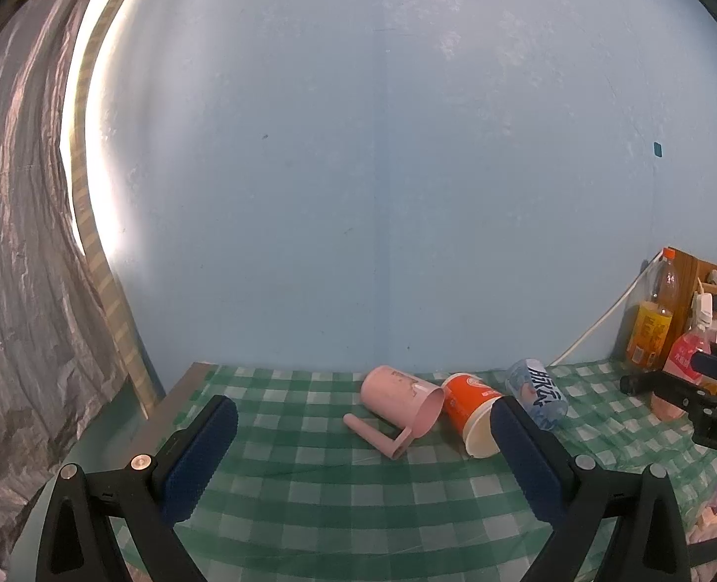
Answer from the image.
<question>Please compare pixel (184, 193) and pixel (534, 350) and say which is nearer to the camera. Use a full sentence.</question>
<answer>Depth-wise, of pixel (184, 193) and pixel (534, 350), the nearer is pixel (184, 193).</answer>
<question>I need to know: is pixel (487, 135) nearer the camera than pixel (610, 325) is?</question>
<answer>yes</answer>
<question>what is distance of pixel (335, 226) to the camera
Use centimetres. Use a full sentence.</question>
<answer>In camera coordinates, pixel (335, 226) has a depth of 43.9 cm.</answer>
